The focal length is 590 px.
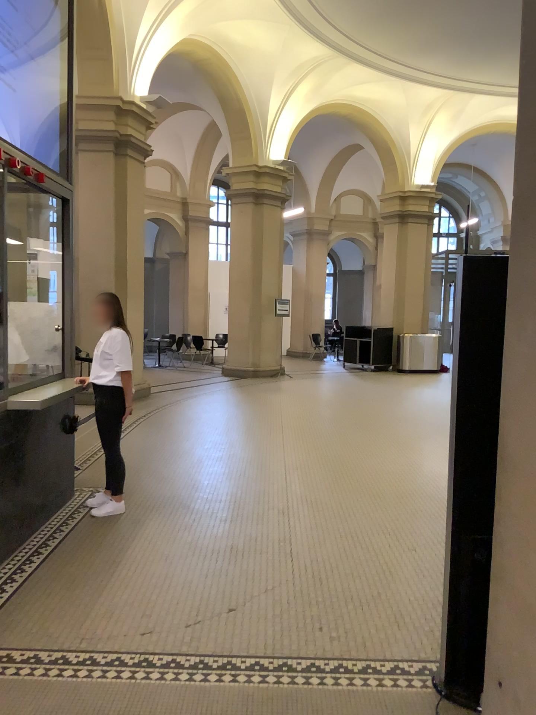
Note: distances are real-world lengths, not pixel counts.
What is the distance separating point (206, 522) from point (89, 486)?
1.14 m

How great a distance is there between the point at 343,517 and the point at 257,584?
1237mm

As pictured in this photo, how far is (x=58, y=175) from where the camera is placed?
443cm

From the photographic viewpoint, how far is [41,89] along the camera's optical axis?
3.99 metres

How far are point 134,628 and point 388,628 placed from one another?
1.26 meters

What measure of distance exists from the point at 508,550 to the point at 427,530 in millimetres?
2741

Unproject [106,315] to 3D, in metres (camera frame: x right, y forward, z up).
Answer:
(-1.20, 4.36, 0.29)

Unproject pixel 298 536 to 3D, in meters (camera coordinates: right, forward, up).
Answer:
(0.21, 4.12, -1.25)

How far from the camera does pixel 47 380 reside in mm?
4543

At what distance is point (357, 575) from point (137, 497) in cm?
201

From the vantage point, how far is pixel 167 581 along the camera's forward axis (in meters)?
3.43

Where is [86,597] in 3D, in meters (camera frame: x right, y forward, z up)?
(-0.98, 3.20, -1.30)

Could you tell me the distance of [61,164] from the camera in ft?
14.7

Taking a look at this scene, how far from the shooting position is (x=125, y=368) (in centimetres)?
438

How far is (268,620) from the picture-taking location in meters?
3.04

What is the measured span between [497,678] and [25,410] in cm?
306

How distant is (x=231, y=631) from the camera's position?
115 inches

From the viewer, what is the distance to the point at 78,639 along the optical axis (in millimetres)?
2797
